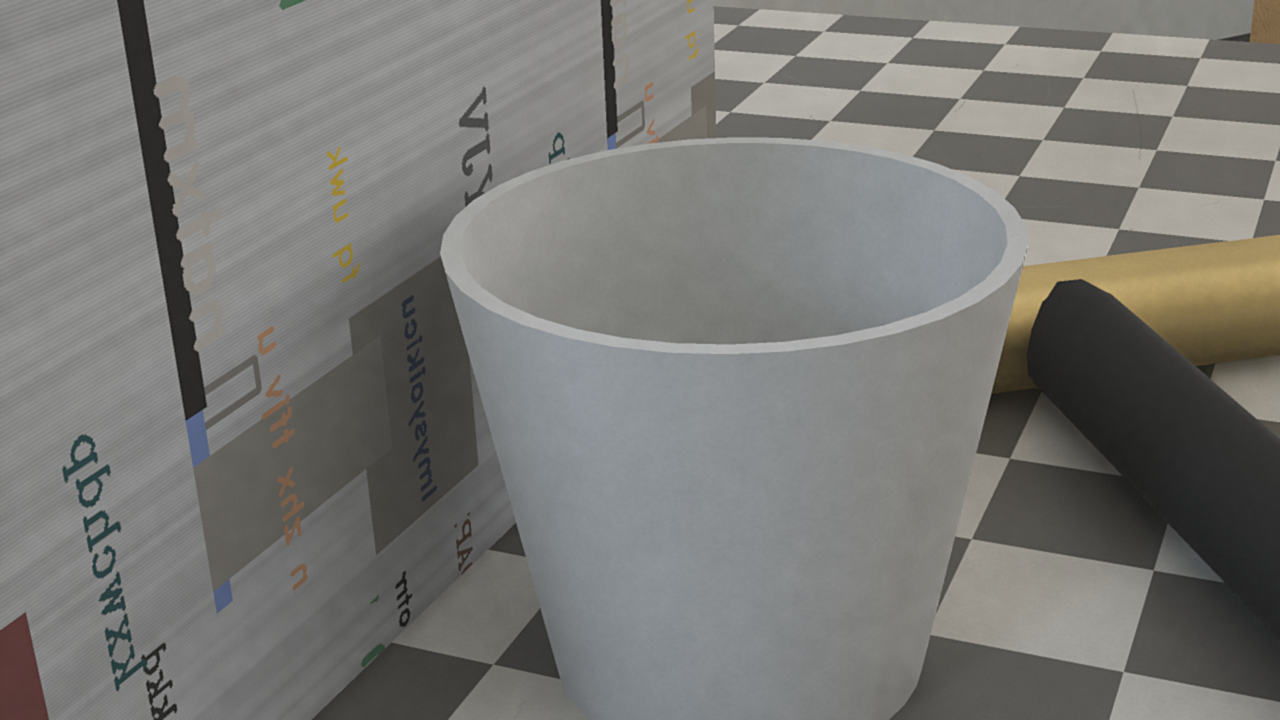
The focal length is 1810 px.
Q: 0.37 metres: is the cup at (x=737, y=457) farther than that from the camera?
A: no
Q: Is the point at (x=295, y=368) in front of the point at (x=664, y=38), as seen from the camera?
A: yes
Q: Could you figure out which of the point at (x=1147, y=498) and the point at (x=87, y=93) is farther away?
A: the point at (x=1147, y=498)
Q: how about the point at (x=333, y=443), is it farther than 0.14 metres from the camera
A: yes
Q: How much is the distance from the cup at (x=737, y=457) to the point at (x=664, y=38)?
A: 0.153 metres
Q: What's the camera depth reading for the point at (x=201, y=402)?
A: 0.257 metres
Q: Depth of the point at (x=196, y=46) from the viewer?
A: 0.244 metres
